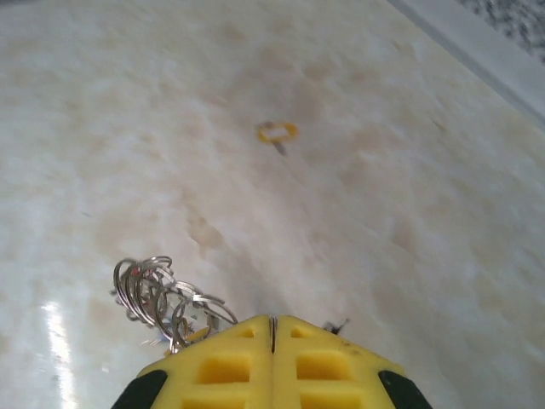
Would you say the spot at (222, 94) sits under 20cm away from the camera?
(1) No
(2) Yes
(1) No
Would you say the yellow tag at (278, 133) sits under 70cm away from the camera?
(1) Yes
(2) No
(1) Yes
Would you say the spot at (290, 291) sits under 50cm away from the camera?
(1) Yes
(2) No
(1) Yes
